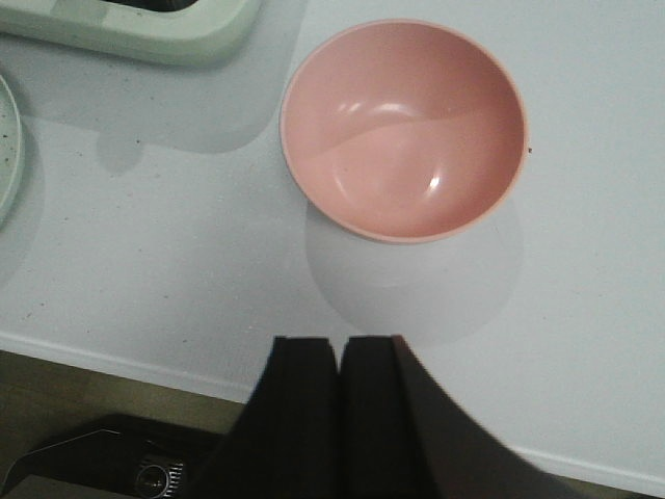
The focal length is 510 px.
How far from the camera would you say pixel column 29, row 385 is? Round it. approximately 40 inches
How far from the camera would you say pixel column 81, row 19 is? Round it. approximately 12 inches
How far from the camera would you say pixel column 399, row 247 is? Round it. approximately 12 inches
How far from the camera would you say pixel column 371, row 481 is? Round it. approximately 3 inches
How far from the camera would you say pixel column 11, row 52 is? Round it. approximately 14 inches
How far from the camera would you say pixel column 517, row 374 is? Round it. approximately 11 inches
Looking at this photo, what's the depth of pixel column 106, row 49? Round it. approximately 13 inches
